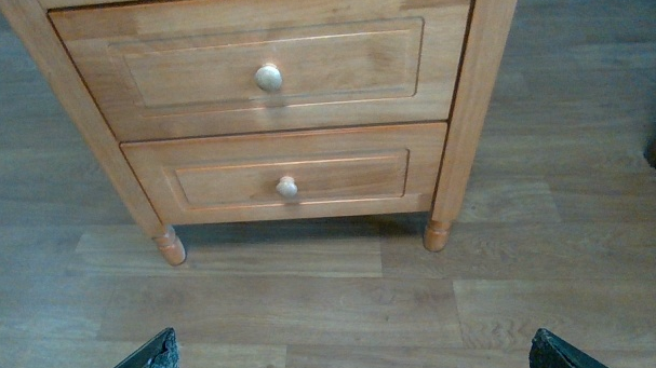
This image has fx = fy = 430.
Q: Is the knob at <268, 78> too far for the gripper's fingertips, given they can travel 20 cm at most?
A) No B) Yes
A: B
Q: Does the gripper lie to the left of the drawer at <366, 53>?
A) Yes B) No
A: A
